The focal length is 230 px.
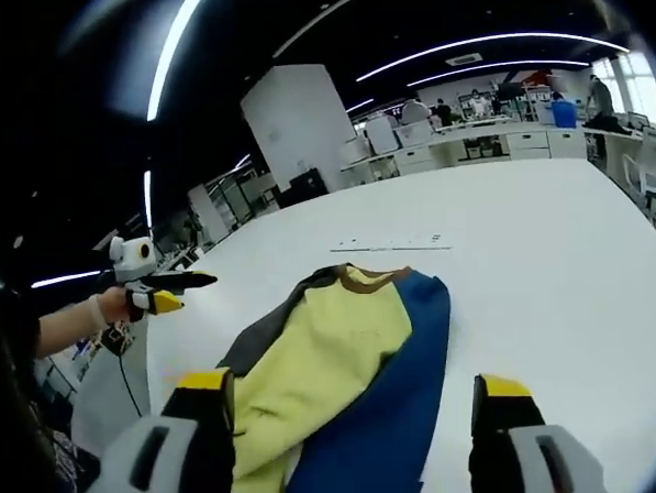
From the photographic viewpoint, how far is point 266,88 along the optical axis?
2.54 metres

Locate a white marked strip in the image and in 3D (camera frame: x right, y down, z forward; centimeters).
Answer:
(389, 244), at (12.1, -0.4, 44.7)

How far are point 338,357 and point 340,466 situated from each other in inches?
4.93

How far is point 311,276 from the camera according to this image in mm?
440

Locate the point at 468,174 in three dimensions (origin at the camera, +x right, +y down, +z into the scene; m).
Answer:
(0.464, -0.254, 0.650)

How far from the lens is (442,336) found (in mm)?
190

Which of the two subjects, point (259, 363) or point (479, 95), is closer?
point (259, 363)

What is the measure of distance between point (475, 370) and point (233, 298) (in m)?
0.56

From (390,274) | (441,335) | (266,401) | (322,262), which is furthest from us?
(322,262)

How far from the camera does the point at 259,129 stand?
2955mm

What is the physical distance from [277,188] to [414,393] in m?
3.59

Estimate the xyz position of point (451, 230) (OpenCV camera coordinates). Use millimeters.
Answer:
(229, -33, 389)

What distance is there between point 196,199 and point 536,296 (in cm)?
609.3

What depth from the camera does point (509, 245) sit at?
27.0cm

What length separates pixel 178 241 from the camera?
4.82m

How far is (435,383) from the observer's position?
0.16 metres

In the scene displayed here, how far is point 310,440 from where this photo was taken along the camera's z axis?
0.15 m

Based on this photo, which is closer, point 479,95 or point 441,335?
point 441,335
